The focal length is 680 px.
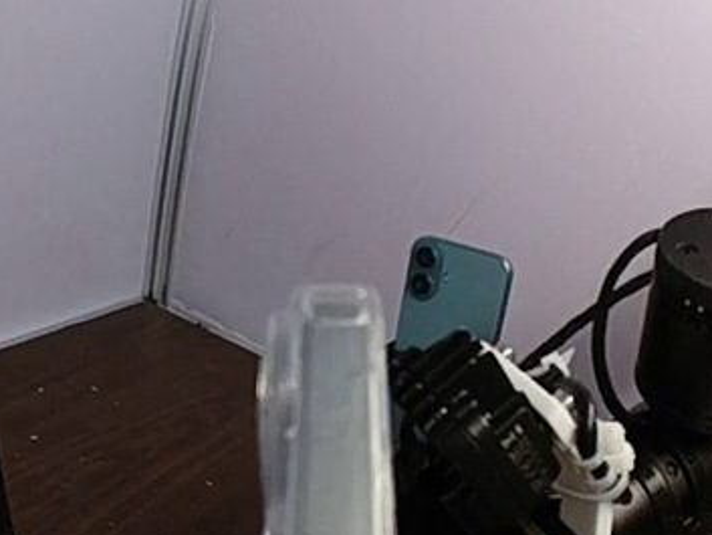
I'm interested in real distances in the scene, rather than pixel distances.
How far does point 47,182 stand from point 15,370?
0.23 m

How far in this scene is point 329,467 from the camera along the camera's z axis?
6.1 cm

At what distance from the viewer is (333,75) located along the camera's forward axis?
80.7 centimetres

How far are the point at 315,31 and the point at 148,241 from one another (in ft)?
1.25

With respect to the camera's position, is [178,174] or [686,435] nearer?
[686,435]

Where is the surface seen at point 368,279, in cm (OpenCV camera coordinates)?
(1.5, 1.5, 83.6)

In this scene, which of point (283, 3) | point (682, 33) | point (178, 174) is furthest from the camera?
point (178, 174)

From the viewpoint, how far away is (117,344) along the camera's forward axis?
788 millimetres

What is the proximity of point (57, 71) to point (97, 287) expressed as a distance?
30.3 cm

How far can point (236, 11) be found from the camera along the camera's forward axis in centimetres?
85.0

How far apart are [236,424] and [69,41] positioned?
0.47 metres

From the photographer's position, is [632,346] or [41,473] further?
[632,346]

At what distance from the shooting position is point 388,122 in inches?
30.88

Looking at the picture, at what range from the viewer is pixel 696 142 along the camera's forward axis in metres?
0.63

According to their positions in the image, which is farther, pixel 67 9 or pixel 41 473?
pixel 67 9

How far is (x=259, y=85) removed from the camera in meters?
0.86

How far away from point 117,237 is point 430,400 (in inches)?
31.77

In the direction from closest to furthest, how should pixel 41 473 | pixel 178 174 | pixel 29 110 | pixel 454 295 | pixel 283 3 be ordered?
pixel 454 295 → pixel 41 473 → pixel 29 110 → pixel 283 3 → pixel 178 174

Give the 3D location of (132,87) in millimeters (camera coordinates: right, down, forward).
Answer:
(-288, -232, 823)

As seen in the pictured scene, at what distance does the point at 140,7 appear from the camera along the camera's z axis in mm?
785

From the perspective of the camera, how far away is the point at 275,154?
34.02 inches

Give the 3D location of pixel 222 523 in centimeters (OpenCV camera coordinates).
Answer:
(-11.1, 21.8, 54.0)

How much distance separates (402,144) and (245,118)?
0.748 ft
